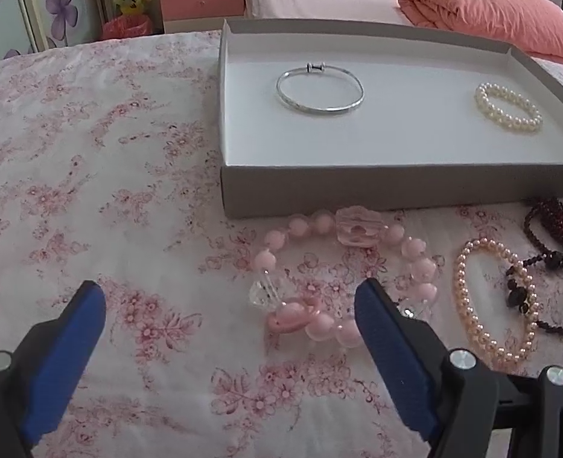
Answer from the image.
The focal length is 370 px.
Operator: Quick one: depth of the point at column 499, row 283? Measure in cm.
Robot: 17.0 cm
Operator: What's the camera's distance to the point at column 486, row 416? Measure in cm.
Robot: 6.0 cm
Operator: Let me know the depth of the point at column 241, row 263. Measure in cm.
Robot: 17.3 cm
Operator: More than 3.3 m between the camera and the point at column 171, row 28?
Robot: no
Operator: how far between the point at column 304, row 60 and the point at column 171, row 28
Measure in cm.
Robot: 171.2 cm
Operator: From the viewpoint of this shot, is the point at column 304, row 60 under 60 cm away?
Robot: yes
